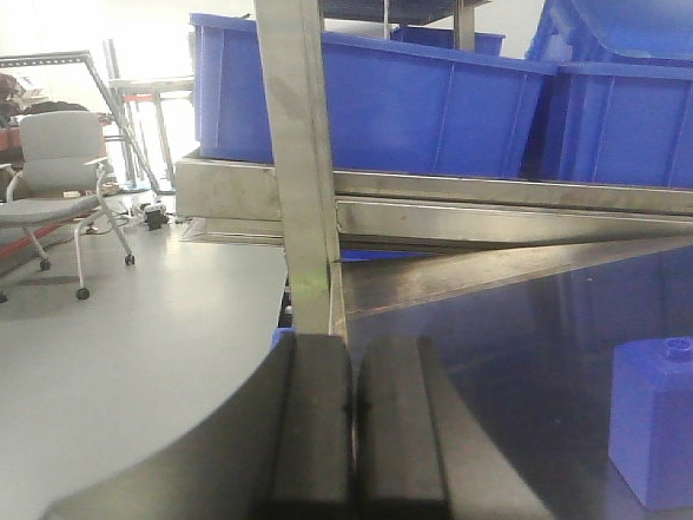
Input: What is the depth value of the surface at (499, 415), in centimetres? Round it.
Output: 37
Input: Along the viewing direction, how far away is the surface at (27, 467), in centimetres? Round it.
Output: 141
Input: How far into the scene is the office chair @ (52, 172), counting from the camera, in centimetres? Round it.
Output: 250
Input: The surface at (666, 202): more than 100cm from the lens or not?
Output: no
